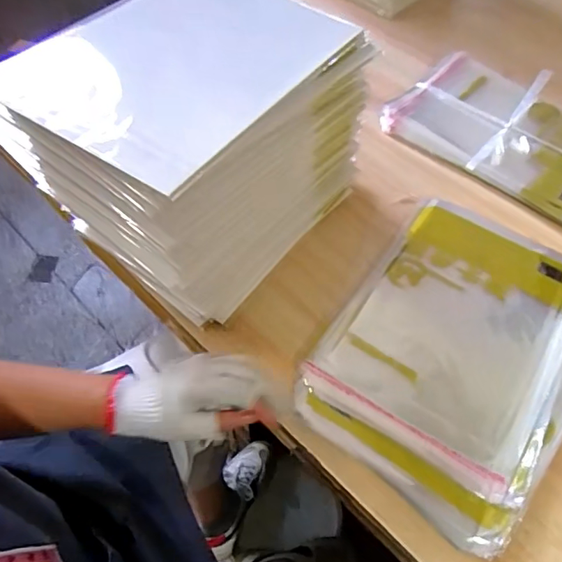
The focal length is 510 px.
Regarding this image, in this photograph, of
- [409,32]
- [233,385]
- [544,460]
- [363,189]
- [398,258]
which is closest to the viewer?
[233,385]

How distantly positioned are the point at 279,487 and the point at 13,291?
100.3cm

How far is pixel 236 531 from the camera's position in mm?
946

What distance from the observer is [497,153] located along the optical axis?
0.74 m

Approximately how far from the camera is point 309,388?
53.5 centimetres

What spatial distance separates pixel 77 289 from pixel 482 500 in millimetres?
1301

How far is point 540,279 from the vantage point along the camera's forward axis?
24.30 inches

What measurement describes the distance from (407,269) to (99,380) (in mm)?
375

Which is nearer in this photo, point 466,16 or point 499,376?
point 499,376

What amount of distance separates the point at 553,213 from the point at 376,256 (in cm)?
26.0

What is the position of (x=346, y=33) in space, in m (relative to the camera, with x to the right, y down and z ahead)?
(0.068, -0.253, 0.527)

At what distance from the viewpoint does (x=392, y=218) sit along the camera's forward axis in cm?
68.4

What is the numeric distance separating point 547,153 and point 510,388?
41.4 centimetres

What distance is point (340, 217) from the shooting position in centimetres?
68.5

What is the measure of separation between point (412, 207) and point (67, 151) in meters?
0.45

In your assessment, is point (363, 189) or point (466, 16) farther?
point (466, 16)

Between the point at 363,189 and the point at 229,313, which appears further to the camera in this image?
the point at 363,189

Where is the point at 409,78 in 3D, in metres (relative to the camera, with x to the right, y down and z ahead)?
(0.232, -0.363, 0.911)

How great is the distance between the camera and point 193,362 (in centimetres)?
47.4

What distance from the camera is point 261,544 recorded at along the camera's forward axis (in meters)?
0.97

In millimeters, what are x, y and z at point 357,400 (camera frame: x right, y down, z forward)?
(81, 127, 529)

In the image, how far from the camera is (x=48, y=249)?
157.6cm

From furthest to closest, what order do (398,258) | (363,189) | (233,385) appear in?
(363,189)
(398,258)
(233,385)
